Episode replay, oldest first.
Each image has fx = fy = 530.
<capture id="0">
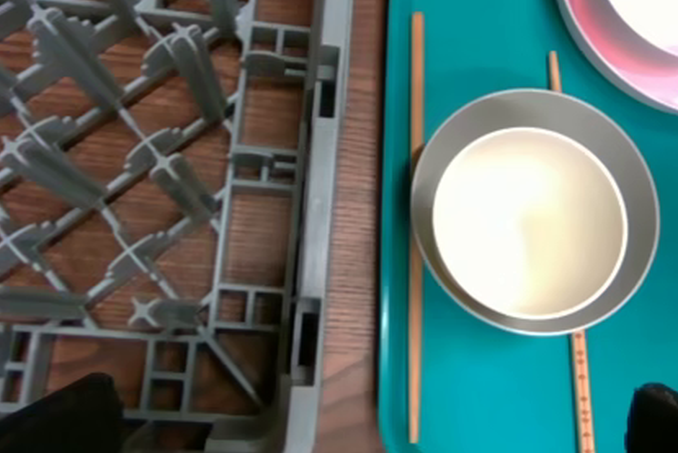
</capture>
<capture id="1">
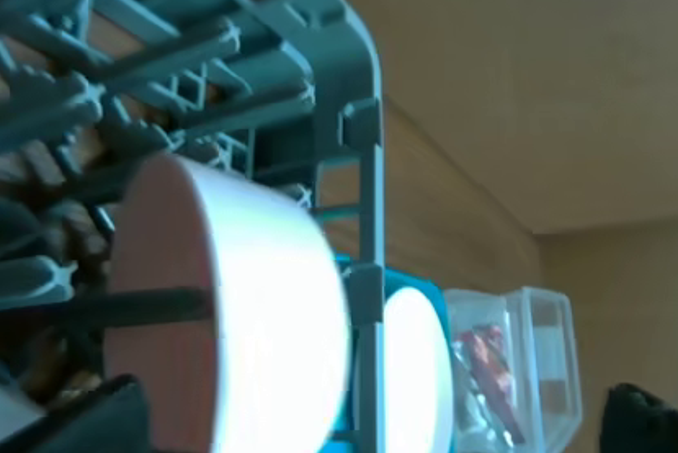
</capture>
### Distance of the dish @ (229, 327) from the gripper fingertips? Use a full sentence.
From the fingertips, the distance to the dish @ (229, 327) comes to 5.3 cm.

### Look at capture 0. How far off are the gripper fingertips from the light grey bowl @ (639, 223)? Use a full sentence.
The light grey bowl @ (639, 223) is located 20.5 cm from the end effector's fingertips.

